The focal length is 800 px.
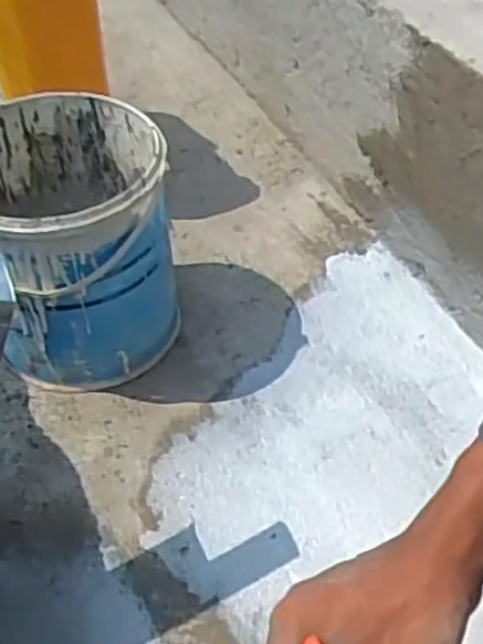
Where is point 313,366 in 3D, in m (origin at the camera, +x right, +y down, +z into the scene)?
(0.066, 0.041, 0.728)

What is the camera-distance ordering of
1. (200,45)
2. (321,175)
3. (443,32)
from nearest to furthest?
(443,32), (321,175), (200,45)

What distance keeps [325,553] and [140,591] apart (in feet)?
0.465

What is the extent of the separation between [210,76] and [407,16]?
0.413 meters

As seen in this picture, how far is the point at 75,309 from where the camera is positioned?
63.9cm

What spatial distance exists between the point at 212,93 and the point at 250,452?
54.7 centimetres

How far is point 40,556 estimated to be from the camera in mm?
593

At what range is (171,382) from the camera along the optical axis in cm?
70.7

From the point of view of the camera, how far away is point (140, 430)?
67.5 cm

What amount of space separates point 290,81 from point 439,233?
0.930 ft

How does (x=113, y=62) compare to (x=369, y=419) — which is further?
(x=113, y=62)

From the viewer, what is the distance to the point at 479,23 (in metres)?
0.682

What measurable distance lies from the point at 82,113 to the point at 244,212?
0.745ft

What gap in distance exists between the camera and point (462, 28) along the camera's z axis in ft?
2.219

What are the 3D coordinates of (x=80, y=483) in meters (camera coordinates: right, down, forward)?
(-0.130, 0.130, 0.638)

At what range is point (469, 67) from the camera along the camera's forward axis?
0.634 meters

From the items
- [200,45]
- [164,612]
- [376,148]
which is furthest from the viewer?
[200,45]

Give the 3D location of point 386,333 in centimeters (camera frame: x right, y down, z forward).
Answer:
(13.6, 1.1, 75.4)

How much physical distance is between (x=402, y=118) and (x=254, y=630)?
18.17 inches

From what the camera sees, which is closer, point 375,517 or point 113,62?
point 375,517

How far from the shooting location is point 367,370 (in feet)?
2.375

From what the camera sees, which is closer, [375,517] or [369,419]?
[375,517]

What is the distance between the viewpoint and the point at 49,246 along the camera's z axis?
0.585 metres
